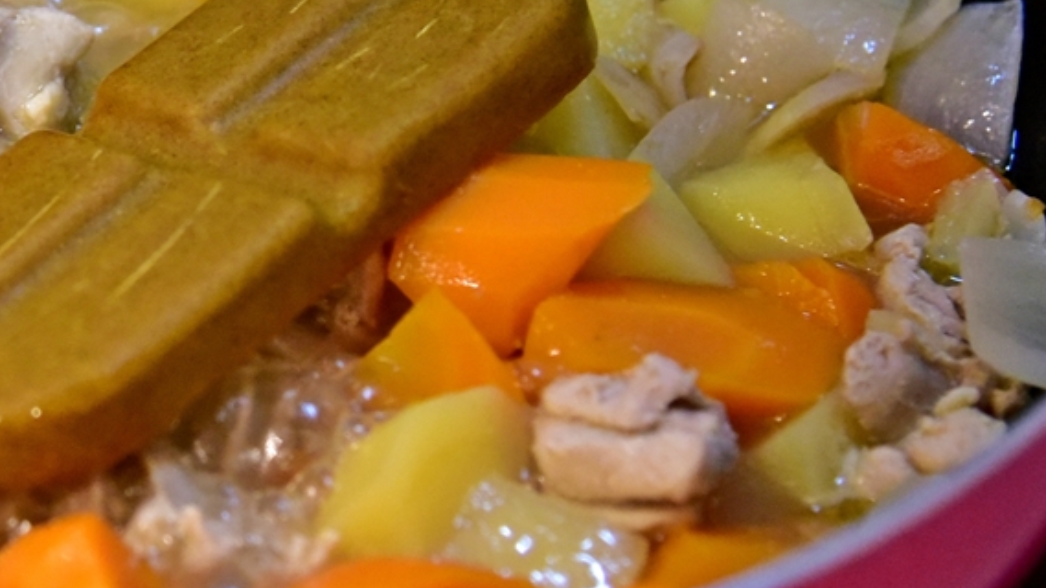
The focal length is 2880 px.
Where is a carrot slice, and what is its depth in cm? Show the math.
Position in the image: (693, 337)
Edge pixels: (534, 318), (841, 364)
Apparent size = √((841 - 534)² + (364 - 318)²) = 310 px
Physical size ≈ 3.7 cm
Distance = focal length × physical size / apparent size = 2880 × 3.7 / 310 = 34.4 cm
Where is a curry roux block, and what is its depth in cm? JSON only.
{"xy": [193, 201], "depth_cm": 33.4}
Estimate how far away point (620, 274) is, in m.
0.355
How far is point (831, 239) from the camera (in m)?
0.367
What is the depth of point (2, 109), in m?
0.377
